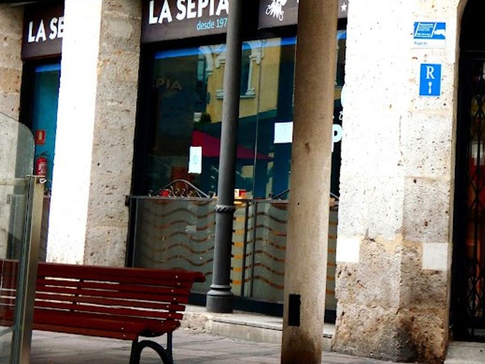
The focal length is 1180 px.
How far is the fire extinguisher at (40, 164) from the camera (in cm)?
1773.4
